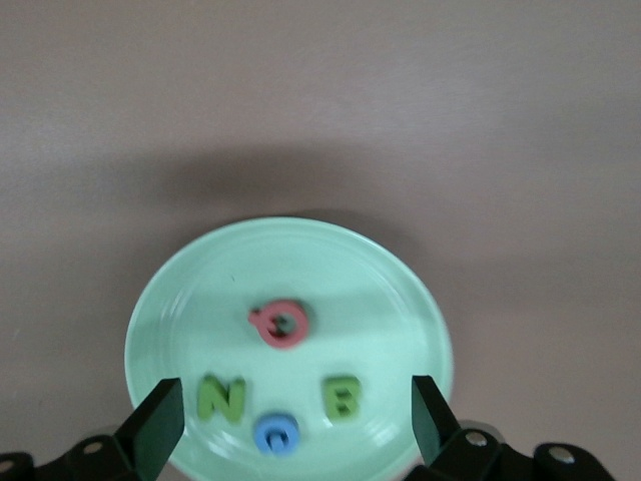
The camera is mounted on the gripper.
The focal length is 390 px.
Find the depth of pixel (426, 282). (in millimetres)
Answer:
245 mm
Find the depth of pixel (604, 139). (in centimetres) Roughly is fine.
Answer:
22 cm
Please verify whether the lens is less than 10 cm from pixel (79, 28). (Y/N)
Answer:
N
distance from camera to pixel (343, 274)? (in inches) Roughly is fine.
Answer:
9 in
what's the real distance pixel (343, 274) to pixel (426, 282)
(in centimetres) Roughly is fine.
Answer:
5 cm
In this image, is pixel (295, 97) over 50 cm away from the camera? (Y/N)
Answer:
N
